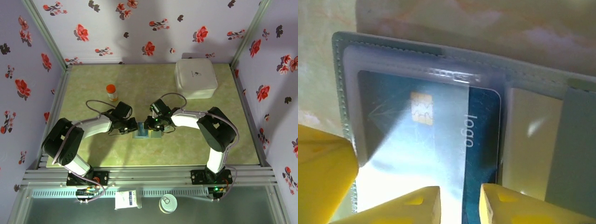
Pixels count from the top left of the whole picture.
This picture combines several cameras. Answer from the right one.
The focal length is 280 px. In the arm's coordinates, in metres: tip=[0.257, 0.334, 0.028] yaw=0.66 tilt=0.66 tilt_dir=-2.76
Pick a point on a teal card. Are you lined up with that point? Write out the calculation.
Teal card: at (440, 109)
Where the gripper would land if lowered straight down: (472, 188)
Offset right in the image ~ -0.013 m
Offset up in the image ~ 0.028 m
Image right, in the arm's axes = (cos(yaw), sin(yaw)) = (cos(0.66), sin(0.66)) = (0.790, 0.613)
Image up, in the arm's axes = (-sin(yaw), cos(yaw)) = (-0.613, 0.790)
Move = offset right * image right + offset up * image up = -0.013 * (0.790, 0.613) + 0.028 * (-0.613, 0.790) = (-0.027, 0.014) m
Target = tip + move = (0.257, 0.334) + (-0.027, 0.014) = (0.230, 0.348) m
Length of the move = sqrt((-0.027)**2 + 0.014**2) = 0.030 m
Lined up (within 0.02 m)? 0.030 >= 0.02, so no
